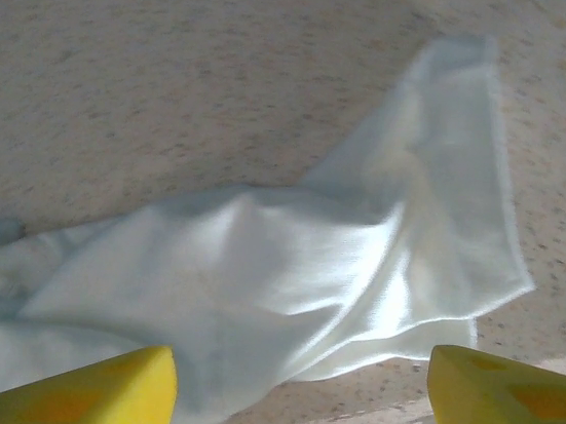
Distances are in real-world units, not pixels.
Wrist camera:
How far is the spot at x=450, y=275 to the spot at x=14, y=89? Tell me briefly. Around 11.6 inches.
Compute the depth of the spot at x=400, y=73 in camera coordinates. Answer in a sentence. The spot at x=400, y=73 sits about 7.4 inches away.
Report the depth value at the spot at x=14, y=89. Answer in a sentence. That's 10.8 inches.
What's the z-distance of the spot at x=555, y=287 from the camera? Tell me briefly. 6.7 inches, roughly.
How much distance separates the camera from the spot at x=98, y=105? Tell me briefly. Depth: 9.9 inches.
